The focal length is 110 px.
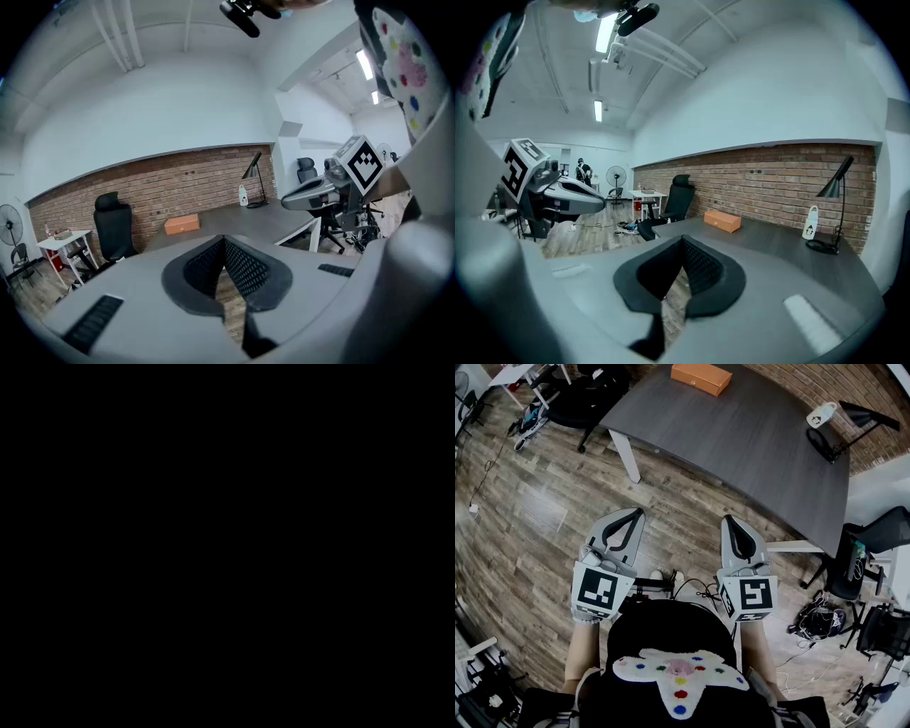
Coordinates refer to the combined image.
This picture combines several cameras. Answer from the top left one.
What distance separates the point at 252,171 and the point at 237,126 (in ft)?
1.93

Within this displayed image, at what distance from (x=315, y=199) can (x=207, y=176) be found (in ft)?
3.69

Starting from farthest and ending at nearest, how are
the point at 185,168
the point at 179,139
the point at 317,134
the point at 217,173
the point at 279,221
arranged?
the point at 317,134, the point at 217,173, the point at 185,168, the point at 179,139, the point at 279,221

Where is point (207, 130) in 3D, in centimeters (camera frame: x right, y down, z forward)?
(-21.7, -55.6, 107.0)

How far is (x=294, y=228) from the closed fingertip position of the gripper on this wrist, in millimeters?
599

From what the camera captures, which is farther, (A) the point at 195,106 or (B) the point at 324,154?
(B) the point at 324,154

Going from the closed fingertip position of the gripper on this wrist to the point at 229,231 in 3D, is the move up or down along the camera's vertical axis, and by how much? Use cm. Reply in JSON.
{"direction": "down", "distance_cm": 26.2}

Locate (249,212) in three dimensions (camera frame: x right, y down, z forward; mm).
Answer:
(199, 266, 923)

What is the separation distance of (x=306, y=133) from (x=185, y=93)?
78.89 inches

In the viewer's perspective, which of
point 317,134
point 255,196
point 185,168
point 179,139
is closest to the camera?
point 179,139

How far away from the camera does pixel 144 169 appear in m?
0.99

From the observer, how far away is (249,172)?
1037mm

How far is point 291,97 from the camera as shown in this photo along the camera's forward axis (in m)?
1.22

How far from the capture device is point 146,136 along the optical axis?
2.887 ft

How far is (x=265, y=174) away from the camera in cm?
145.3

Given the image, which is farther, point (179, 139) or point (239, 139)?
point (239, 139)

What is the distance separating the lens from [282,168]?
134.3 centimetres

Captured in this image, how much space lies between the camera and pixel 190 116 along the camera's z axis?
3.316 feet

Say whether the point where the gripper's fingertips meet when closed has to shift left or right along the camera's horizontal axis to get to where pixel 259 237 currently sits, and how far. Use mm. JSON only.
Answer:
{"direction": "right", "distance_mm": 161}

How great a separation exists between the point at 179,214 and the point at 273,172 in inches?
53.42

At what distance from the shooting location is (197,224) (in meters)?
0.75

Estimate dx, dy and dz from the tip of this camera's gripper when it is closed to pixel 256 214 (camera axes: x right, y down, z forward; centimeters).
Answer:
(22.3, 21.1, 71.7)

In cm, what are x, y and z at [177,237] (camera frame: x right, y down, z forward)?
(-33.9, 37.6, 65.1)

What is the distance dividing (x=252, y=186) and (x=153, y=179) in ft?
3.88

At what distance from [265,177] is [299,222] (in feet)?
3.12

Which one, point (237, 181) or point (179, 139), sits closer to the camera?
point (179, 139)

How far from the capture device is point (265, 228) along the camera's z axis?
60.5 centimetres
